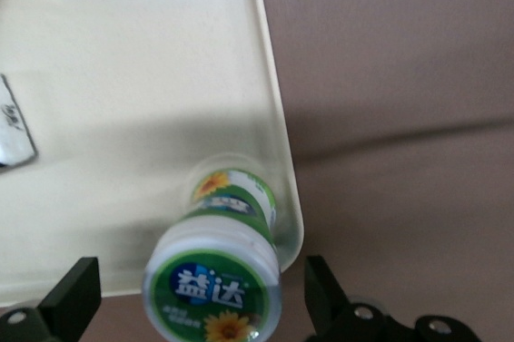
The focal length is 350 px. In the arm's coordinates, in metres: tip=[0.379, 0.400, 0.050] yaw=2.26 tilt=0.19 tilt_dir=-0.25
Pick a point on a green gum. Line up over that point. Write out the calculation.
Green gum: pixel (222, 270)
Spot straight below the gripper: (205, 260)
Error right in the image ≈ 0.013 m
Error up in the image ≈ 0.015 m (measured in the arm's xy plane; from this camera angle, the point appears below the landing spot)
Image right, in the arm's axes = (cos(yaw), sin(yaw)) = (cos(2.26), sin(2.26)) = (-0.636, 0.772)
Image up, in the arm's axes = (-sin(yaw), cos(yaw)) = (-0.772, -0.636)
Move = error right × image right + error up × image up = 0.013 × (-0.636, 0.772) + 0.015 × (-0.772, -0.636) = (-0.020, 0.000) m
Goal = tip + move = (0.379, 0.400) + (-0.020, 0.000) = (0.359, 0.400) m
Length of the move = √((-0.020)² + 0.000²) = 0.02000 m
Already lined up (within 0.02 m)? 0.02000 ≥ 0.02, so no
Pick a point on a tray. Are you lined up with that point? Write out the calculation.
Tray: pixel (115, 150)
Spot straight below the gripper: (205, 260)
Error right in the image ≈ -0.067 m
Error up in the image ≈ 0.034 m
Image right, in the arm's axes = (cos(yaw), sin(yaw)) = (cos(2.26), sin(2.26)) = (-0.636, 0.772)
Image up, in the arm's axes = (-sin(yaw), cos(yaw)) = (-0.772, -0.636)
Move = error right × image right + error up × image up = -0.067 × (-0.636, 0.772) + 0.034 × (-0.772, -0.636) = (0.016, -0.073) m
Goal = tip + move = (0.379, 0.400) + (0.016, -0.073) = (0.395, 0.327) m
Length of the move = √(0.016² + (-0.073)²) = 0.075 m
Lined up (within 0.02 m)? 0.075 ≥ 0.02, so no
